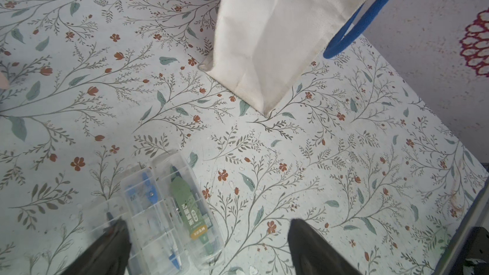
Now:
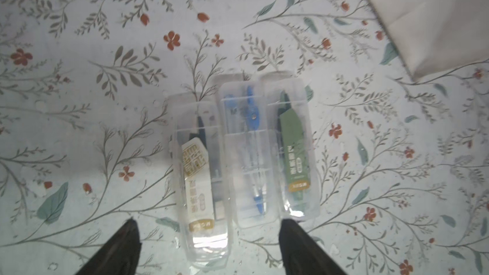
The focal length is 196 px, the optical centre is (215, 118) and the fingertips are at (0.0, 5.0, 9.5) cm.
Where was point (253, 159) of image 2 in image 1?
[159, 226]
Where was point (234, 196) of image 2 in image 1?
[154, 265]
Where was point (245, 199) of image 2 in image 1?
[164, 263]
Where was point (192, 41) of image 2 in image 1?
[94, 158]
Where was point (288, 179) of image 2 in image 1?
[190, 230]
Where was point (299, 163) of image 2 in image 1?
[194, 214]
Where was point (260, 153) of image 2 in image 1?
[164, 219]
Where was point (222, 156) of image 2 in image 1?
[133, 235]
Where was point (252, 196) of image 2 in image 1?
[168, 257]
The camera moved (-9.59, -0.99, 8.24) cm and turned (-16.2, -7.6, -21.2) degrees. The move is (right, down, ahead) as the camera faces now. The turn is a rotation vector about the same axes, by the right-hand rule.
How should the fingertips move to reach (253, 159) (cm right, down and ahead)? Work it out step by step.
In image 1: (159, 226)
Lens distortion: small
Corrected for the turn = (159, 226) rotated by (16.2, 7.6, 21.2) degrees = (168, 142)
Shift in x = 168 − 253 = -85 px
Pixels from centre = 168 − 215 = -47 px
Depth = (focal length × move right − pixels from centre × move ahead) / shift = (196 × (-9.59) − (-47) × 8.24) / (-85) = (-1879.64 − (-387.28)) / (-85) = -1492.36 / (-85) = 17.6 cm
Right of the camera ≈ 3.4 cm
Down from the camera ≈ 3.4 cm
Offset = (right, down, depth) − fingertips = (3.4, 3.4, 17.6) − (0.0, 5.0, 9.5) = (3.4, -1.6, 8.1) cm
Would the fingertips close on that exact spot? no
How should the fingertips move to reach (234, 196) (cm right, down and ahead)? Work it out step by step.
In image 1: (154, 265)
Lens distortion: small
Corrected for the turn = (154, 265) rotated by (16.2, 7.6, 21.2) degrees = (156, 168)
Shift in x = 156 − 234 = -78 px
Pixels from centre = 156 − 215 = -59 px
Depth = (focal length × move right − pixels from centre × move ahead) / shift = (196 × (-9.59) − (-59) × 8.24) / (-78) = (-1879.64 − (-486.16)) / (-78) = -1393.48 / (-78) = 17.9 cm
Right of the camera ≈ 1.8 cm
Down from the camera ≈ 6.6 cm
Offset = (right, down, depth) − fingertips = (1.8, 6.6, 17.9) − (0.0, 5.0, 9.5) = (1.8, 1.6, 8.4) cm
Would the fingertips close on that exact spot? no
